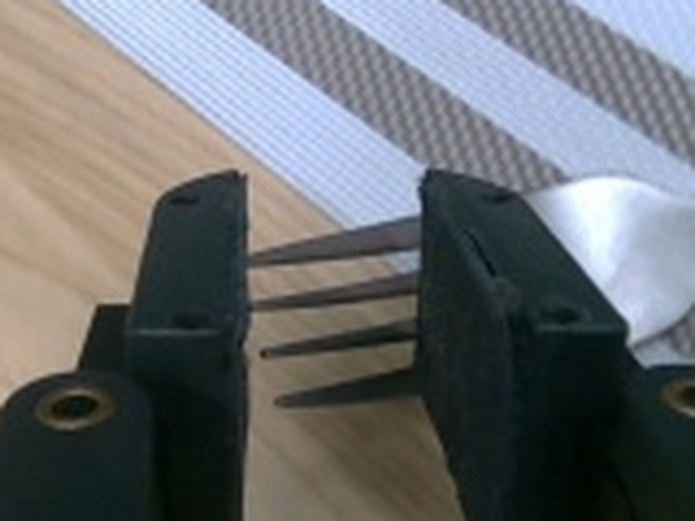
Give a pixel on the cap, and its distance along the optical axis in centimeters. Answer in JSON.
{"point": null, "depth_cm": null}
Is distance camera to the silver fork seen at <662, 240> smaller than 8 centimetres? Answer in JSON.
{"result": false}
